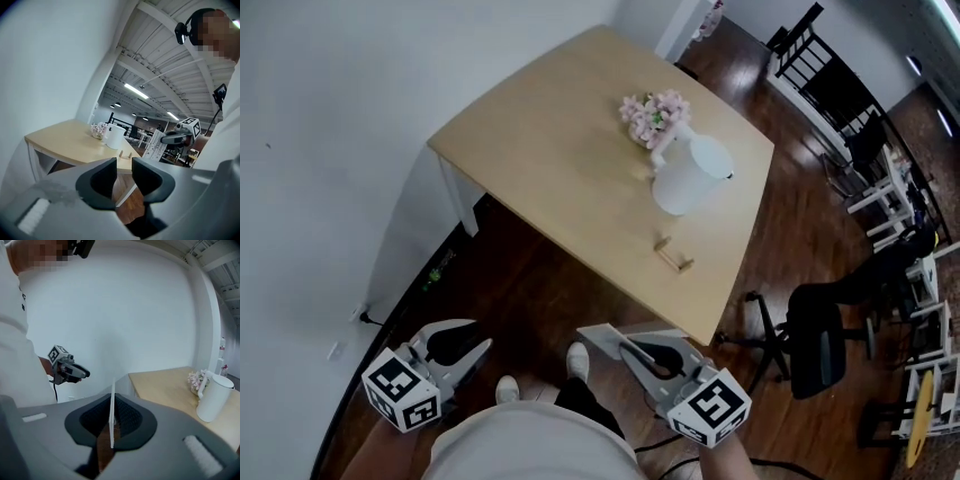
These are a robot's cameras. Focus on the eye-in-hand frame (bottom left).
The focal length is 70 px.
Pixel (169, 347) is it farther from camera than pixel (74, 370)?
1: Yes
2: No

1

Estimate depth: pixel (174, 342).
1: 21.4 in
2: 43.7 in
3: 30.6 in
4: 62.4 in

3

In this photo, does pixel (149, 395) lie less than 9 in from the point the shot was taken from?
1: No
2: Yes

1

